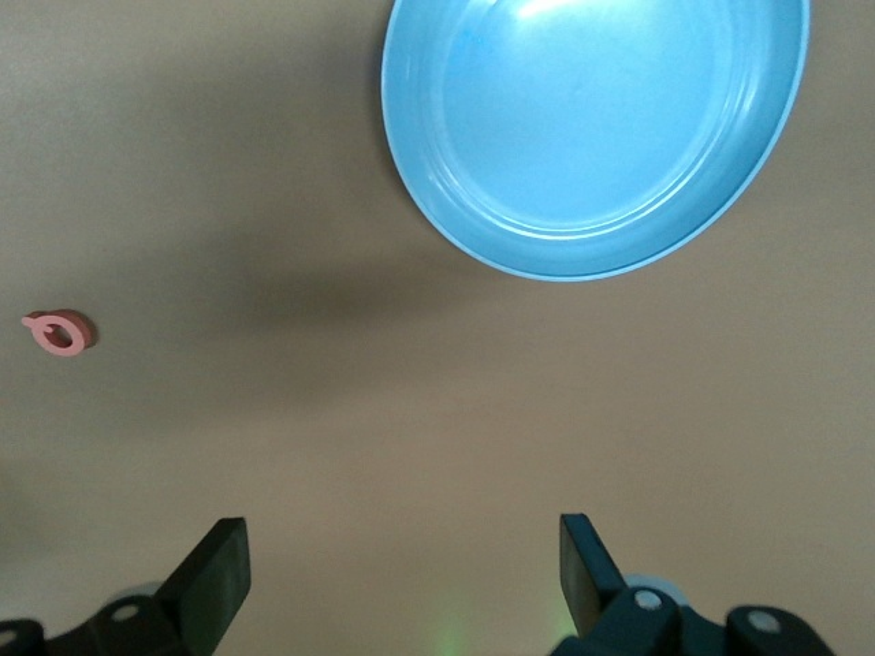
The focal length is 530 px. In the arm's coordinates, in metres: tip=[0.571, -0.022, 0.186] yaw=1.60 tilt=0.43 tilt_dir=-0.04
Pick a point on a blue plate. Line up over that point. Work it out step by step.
Blue plate: at (572, 137)
Going straight down, the gripper lands at: (427, 268)
Error right in the image ~ 0.078 m
Error up in the image ~ 0.078 m
Image right, in the arm's axes = (cos(yaw), sin(yaw)) = (cos(1.60), sin(1.60)) = (-0.029, 1.000)
Image up, in the arm's axes = (-sin(yaw), cos(yaw)) = (-1.000, -0.029)
Move = error right * image right + error up * image up = 0.078 * (-0.029, 1.000) + 0.078 * (-1.000, -0.029) = (-0.080, 0.076) m
Target = tip + move = (0.571, -0.022) + (-0.080, 0.076) = (0.491, 0.054) m
Distance to move = sqrt((-0.080)**2 + 0.076**2) = 0.110 m
Lined up before the move (within 0.02 m)? 0.110 >= 0.02, so no
